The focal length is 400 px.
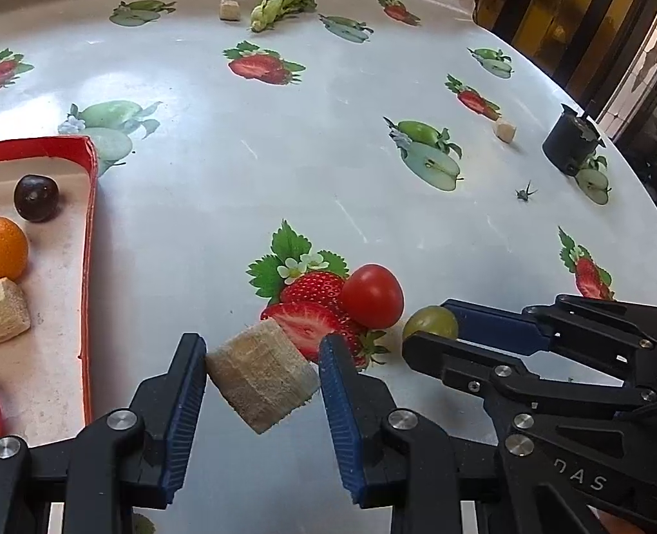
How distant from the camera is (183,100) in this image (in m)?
0.280

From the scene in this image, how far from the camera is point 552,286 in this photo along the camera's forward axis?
28.5 cm

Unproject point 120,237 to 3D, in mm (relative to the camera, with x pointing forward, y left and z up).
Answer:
(199, 115, 16)

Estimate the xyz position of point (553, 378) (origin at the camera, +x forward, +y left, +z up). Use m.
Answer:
(0.235, -0.158, -0.077)

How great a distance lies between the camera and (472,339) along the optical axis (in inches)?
7.46

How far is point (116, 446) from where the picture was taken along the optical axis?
6.5 centimetres

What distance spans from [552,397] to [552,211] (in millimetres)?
291

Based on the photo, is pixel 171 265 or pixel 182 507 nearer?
pixel 182 507

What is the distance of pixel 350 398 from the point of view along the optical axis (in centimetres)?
9.1

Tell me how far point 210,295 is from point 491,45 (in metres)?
0.663

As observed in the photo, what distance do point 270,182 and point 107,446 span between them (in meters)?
0.211

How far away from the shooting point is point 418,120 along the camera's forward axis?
1.188 ft

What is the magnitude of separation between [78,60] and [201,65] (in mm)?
122

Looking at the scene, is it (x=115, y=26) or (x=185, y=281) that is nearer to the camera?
(x=185, y=281)

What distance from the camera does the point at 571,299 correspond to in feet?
0.600

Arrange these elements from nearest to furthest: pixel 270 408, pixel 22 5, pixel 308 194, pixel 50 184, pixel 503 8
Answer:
pixel 270 408, pixel 50 184, pixel 308 194, pixel 22 5, pixel 503 8

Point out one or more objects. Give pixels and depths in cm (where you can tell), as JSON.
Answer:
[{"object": "red tray", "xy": [91, 232]}, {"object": "tabletop", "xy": [217, 181], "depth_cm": 24.2}, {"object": "pale chunk", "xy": [263, 384], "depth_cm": 11.3}]

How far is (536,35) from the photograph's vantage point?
111.9 centimetres
